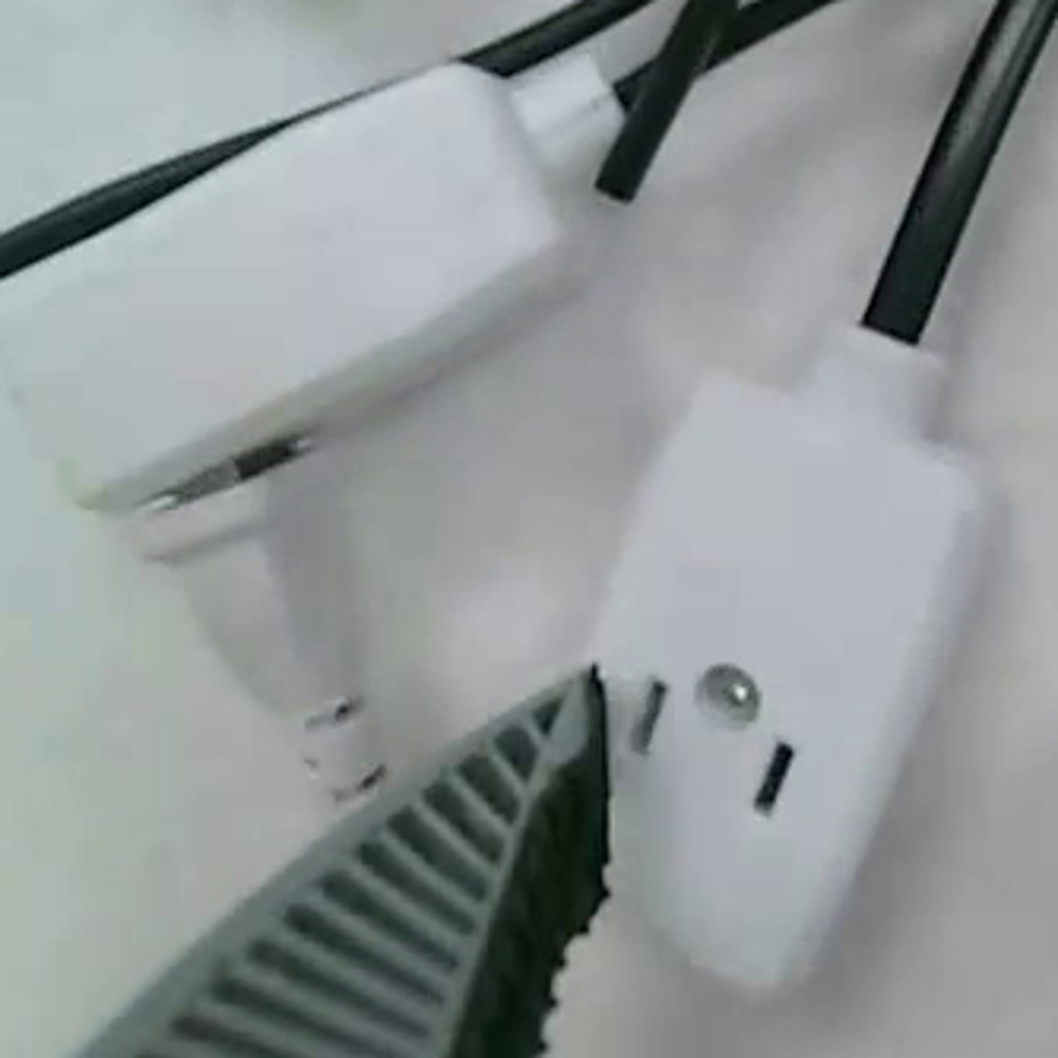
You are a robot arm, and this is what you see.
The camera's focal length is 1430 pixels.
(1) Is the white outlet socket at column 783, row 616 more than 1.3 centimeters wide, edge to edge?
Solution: Yes.
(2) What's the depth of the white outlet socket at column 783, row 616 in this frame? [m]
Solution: 0.118 meters or so.
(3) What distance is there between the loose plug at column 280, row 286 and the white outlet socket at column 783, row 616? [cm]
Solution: I'd say 5.0 centimeters.
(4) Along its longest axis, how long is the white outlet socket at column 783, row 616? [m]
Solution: 0.054 meters or so.
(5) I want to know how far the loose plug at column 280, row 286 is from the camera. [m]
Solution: Somewhere near 0.118 meters.
